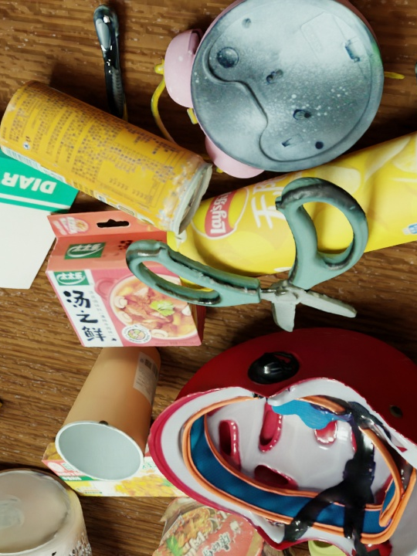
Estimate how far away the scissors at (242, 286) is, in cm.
46.9
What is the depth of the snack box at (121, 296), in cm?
59.8
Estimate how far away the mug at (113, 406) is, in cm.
64.8
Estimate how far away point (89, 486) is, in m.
0.756
